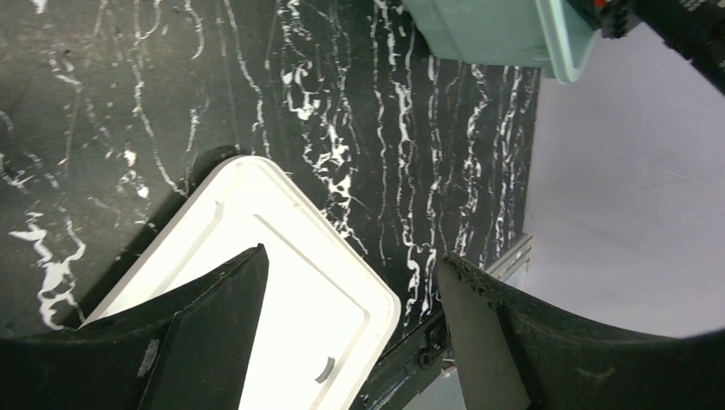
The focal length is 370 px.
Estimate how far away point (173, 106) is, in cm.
22.7
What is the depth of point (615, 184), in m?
0.644
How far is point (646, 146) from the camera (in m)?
0.598
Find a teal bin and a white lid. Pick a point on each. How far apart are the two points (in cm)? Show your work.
Teal bin: pixel (529, 33), depth ≈ 28.7 cm
White lid: pixel (331, 307), depth ≈ 37.0 cm
Difference across the image ≈ 28.5 cm
Depth difference = 37.0 − 28.7 = 8.3 cm
Straight-line distance = √(difference across the image² + depth difference²) = √(28.5² + 8.3²) = 29.7 cm
